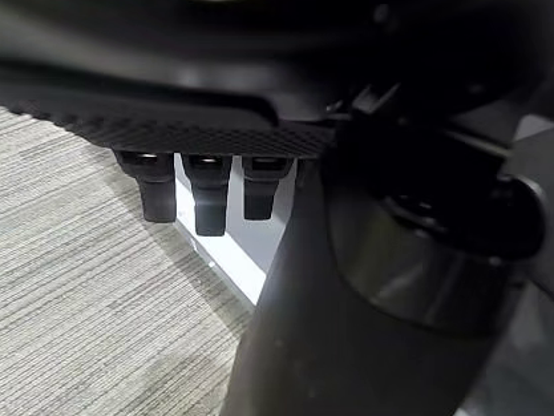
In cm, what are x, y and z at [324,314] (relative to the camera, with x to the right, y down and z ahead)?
(0.7, 1.7, 6.2)

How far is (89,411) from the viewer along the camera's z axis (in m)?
0.43

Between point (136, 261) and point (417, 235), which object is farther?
point (136, 261)

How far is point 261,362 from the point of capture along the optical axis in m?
0.07

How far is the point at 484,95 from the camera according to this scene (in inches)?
2.32

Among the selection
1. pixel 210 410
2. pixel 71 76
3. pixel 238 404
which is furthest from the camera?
pixel 210 410

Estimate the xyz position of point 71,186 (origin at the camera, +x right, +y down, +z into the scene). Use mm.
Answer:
(-303, -31, 575)

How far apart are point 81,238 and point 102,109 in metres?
0.54

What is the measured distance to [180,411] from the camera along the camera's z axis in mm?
455

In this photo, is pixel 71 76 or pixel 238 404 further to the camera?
pixel 238 404

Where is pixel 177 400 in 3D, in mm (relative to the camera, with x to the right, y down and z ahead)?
(-117, 226, 460)

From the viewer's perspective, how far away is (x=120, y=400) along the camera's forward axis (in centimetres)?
44.5

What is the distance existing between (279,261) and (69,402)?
1.566 ft

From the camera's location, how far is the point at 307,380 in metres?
0.07

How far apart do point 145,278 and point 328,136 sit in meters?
0.51

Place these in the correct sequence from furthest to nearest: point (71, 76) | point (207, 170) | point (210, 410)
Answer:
point (210, 410) → point (207, 170) → point (71, 76)

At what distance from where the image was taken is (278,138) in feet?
0.23

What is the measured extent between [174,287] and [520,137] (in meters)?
0.51

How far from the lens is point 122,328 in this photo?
1.599 ft

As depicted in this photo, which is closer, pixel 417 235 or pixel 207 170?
pixel 417 235

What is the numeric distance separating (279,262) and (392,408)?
2.9 cm

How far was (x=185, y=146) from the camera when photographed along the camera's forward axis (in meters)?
0.08

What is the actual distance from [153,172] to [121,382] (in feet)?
1.37
